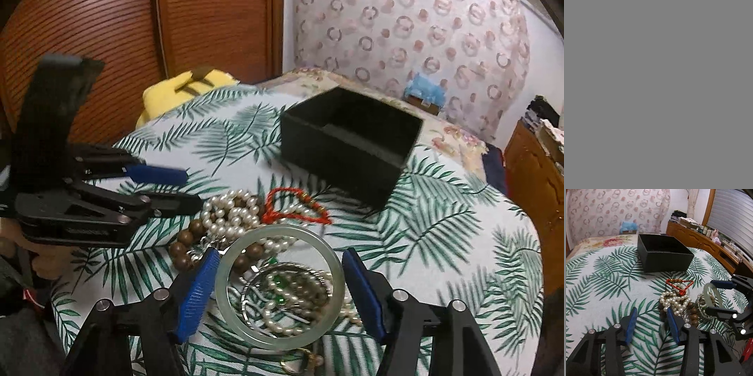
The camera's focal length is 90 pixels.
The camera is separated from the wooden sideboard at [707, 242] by 1190 mm.
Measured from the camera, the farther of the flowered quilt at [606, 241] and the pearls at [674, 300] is the flowered quilt.
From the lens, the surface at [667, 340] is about 117 mm away.
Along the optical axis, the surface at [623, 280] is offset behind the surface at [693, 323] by 49 mm.
